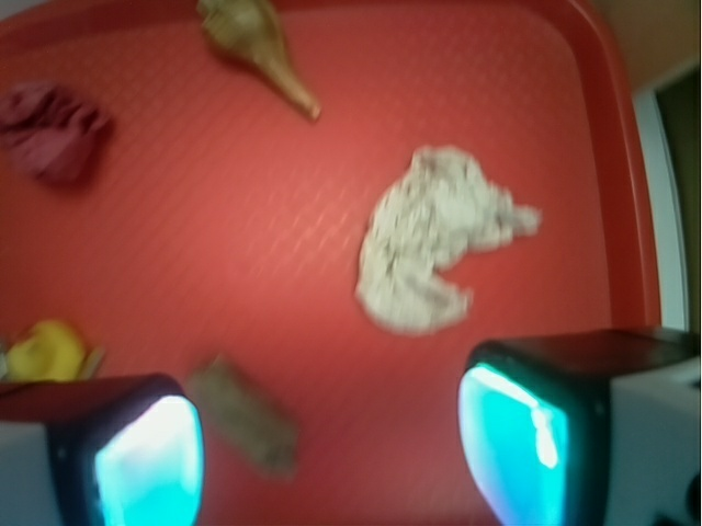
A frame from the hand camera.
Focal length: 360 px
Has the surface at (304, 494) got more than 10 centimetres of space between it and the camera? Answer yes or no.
yes

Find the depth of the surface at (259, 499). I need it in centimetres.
~17.3 centimetres

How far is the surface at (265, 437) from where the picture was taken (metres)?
~0.164 metres

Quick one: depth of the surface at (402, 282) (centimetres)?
~17.4 centimetres

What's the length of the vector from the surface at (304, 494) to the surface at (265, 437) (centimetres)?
~4.0 centimetres

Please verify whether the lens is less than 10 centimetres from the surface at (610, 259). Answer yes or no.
no

